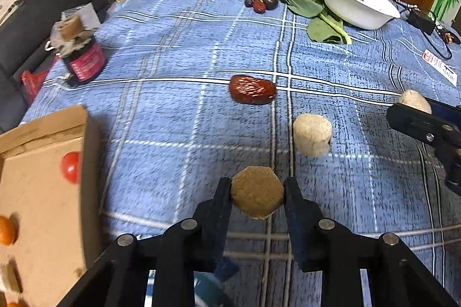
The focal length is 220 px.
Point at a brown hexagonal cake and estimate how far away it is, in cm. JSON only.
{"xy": [256, 196], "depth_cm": 10.6}
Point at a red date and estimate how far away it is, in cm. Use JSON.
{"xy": [252, 89], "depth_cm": 18.8}
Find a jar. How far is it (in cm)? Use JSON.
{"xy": [80, 52], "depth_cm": 18.5}
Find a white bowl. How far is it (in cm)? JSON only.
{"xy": [359, 3], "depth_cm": 24.5}
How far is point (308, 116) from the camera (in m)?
0.174
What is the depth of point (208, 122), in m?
0.189
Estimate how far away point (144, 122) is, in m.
0.186
